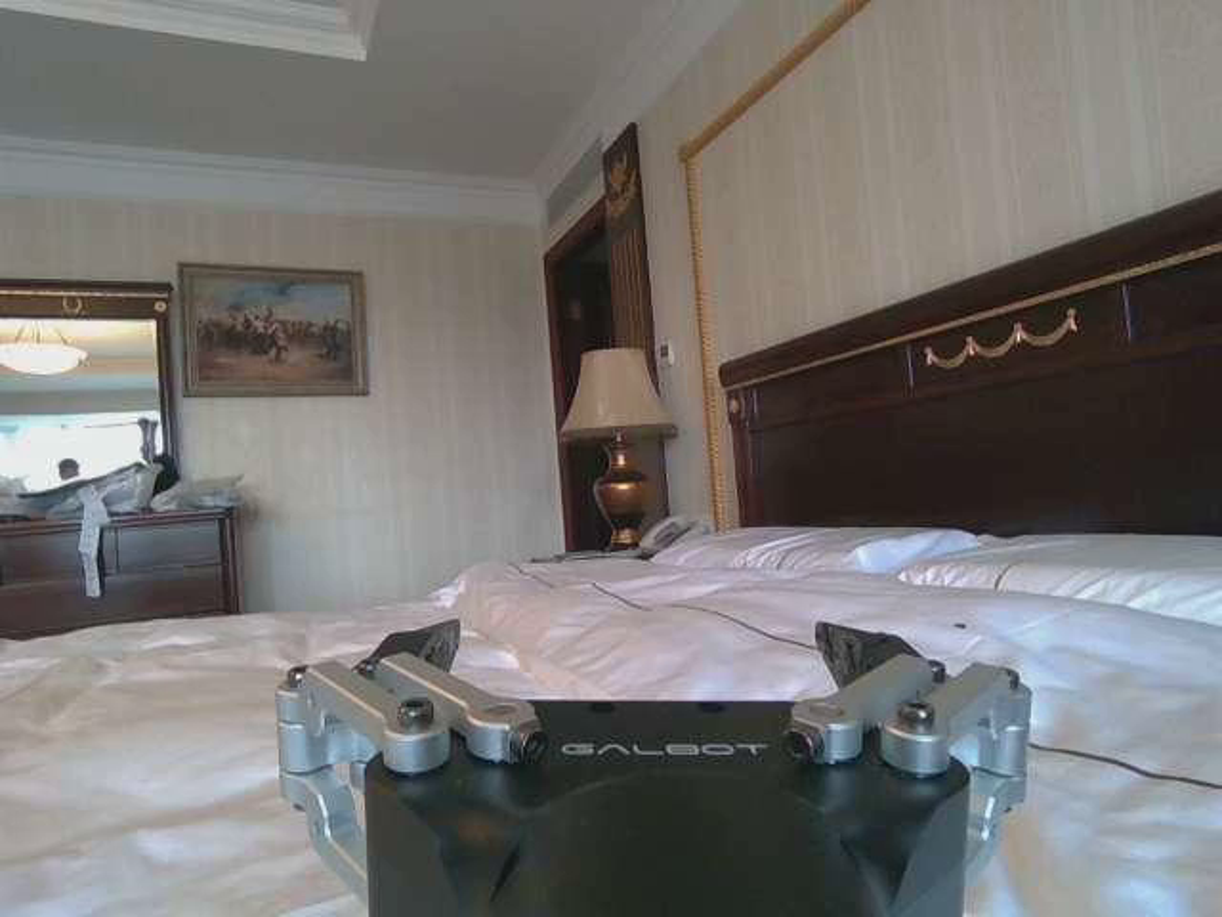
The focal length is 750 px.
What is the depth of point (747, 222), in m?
2.333
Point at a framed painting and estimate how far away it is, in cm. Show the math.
Location: (264, 329)
Endpoints: (273, 268), (273, 394)
Size in the image = 394 - 268 = 126 px
True size ≈ 60.6 cm
Distance = focal length × true size / size in the image = 750 × 60.6 / 126 = 360.7 cm
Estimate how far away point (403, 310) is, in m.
3.788
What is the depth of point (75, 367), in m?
3.182
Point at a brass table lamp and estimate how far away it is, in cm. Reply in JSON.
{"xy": [617, 405], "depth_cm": 264.2}
